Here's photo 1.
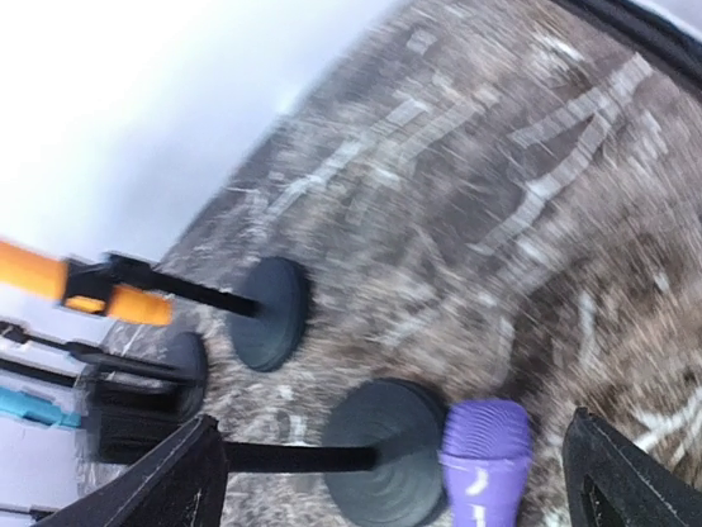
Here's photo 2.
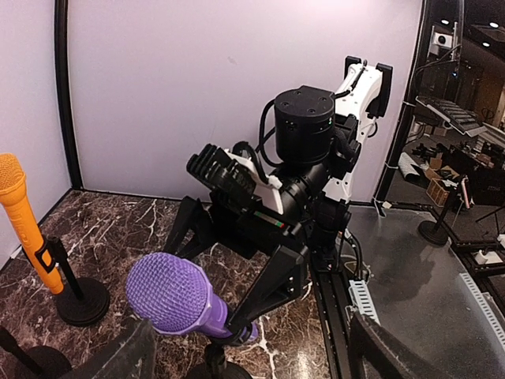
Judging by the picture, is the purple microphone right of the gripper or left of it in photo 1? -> right
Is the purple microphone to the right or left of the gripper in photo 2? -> left
